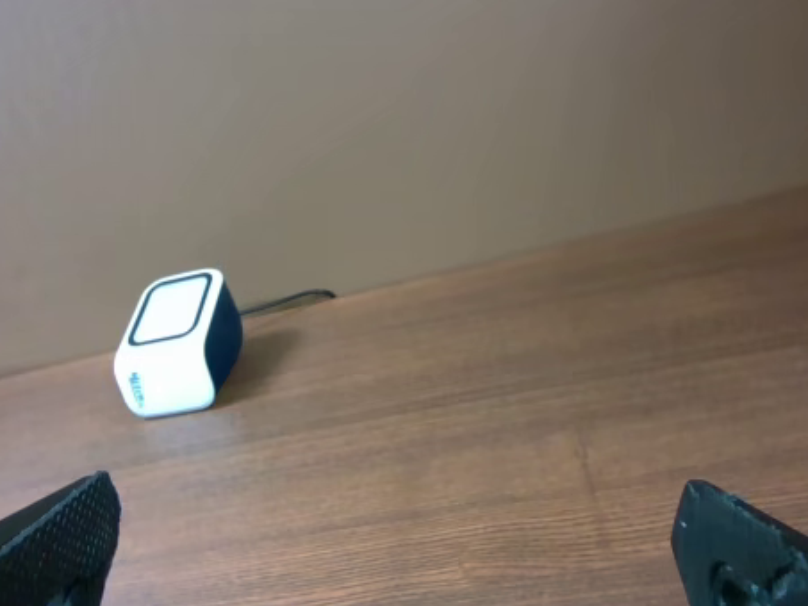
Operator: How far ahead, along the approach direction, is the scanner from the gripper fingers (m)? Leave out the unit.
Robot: 0.347
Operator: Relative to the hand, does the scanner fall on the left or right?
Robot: left
